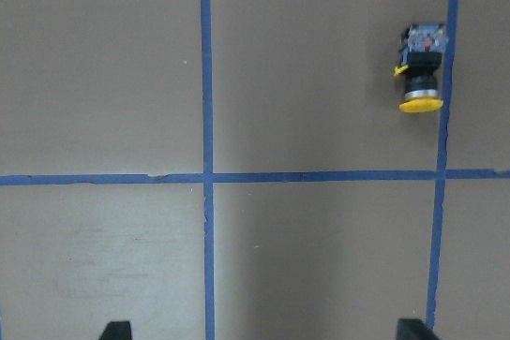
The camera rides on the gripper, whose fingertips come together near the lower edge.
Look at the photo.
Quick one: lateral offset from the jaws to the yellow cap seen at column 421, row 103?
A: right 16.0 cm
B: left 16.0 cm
A: right 16.0 cm

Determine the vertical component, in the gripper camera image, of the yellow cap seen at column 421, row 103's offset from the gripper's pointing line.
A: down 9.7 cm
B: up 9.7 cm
B: up 9.7 cm

